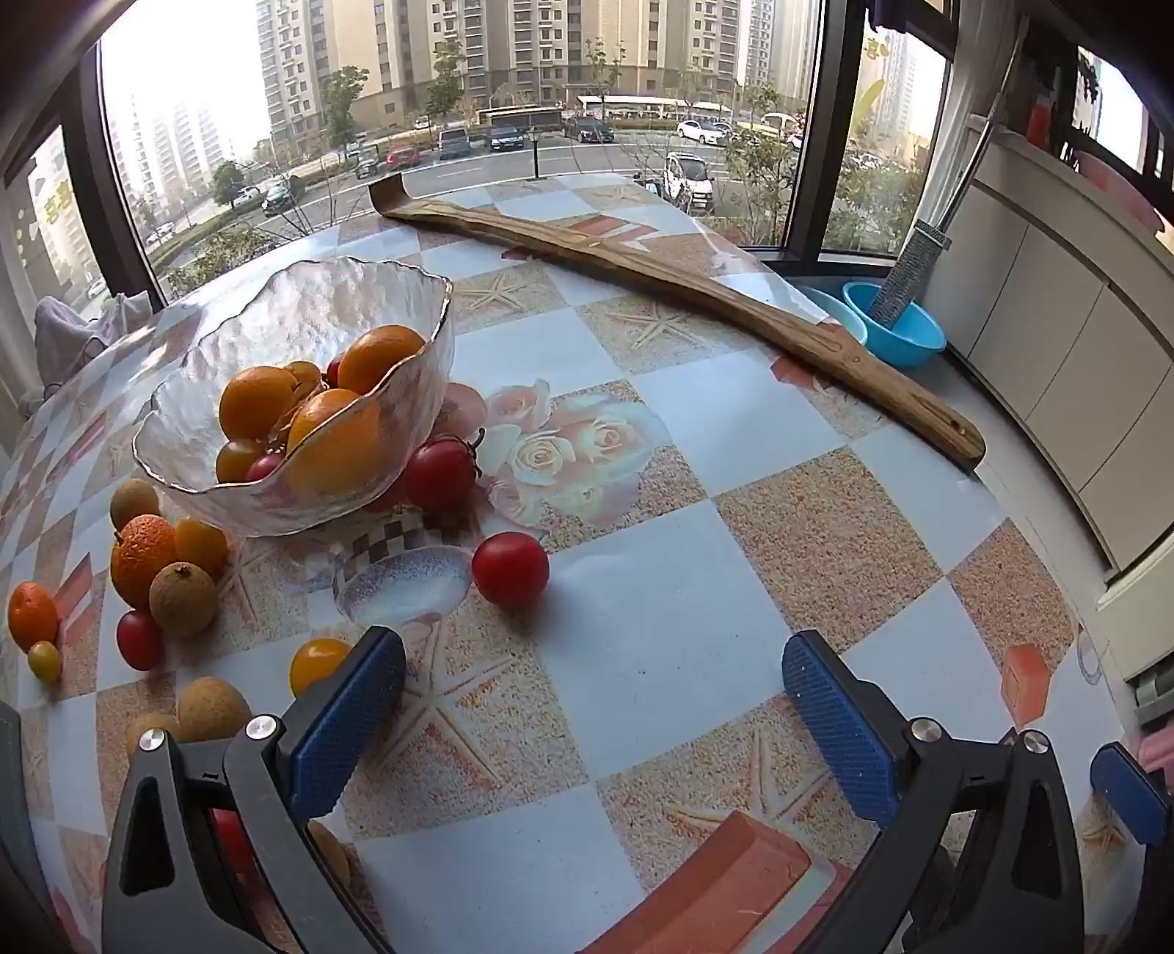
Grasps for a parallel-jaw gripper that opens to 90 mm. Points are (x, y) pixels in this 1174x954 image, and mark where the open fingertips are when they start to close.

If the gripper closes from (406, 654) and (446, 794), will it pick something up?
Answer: No

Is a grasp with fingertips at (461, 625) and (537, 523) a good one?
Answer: Yes

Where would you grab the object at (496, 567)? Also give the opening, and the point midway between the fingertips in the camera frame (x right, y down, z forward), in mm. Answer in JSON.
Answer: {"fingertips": [[499, 525], [532, 646]], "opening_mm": 38, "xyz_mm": [-21, 22, 120]}

